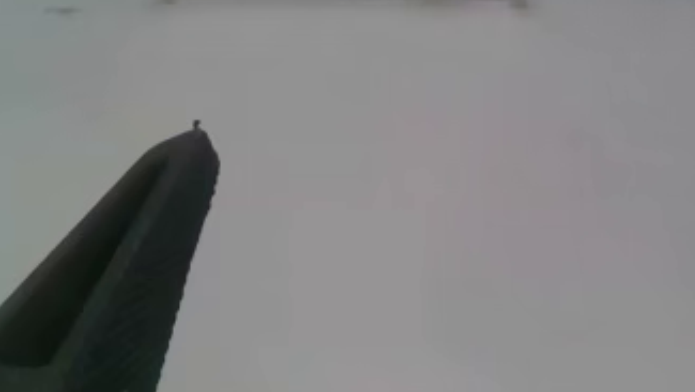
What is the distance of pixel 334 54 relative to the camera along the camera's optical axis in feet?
1.35

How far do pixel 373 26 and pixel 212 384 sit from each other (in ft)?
0.84

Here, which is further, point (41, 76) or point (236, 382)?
point (41, 76)

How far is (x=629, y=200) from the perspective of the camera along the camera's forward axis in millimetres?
308

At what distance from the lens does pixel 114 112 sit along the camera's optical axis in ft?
1.25

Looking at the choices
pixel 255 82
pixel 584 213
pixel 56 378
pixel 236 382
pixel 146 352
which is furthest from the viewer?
pixel 255 82

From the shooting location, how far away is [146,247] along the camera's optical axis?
0.10 m

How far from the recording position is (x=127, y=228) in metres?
0.10

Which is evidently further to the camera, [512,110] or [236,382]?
[512,110]

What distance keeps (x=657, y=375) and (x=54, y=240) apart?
0.25m

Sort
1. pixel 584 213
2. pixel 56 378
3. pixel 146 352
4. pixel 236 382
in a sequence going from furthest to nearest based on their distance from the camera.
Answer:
1. pixel 584 213
2. pixel 236 382
3. pixel 146 352
4. pixel 56 378

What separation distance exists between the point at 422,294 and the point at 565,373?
0.06 metres

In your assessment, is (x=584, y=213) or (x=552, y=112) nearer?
(x=584, y=213)

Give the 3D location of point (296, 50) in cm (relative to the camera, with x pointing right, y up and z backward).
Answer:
(-2.9, 8.6, -41.6)

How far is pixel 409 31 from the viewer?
0.43 m

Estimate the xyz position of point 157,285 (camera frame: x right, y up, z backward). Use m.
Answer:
(-0.026, -0.012, -0.099)

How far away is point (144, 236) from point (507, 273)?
0.21 metres

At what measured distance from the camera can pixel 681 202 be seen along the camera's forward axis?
305mm

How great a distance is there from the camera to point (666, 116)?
13.84 inches

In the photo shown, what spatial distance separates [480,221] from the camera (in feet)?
1.00

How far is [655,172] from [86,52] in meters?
0.33

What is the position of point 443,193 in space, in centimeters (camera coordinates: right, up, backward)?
(4.5, 0.1, -32.0)

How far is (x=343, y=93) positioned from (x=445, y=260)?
13.1cm
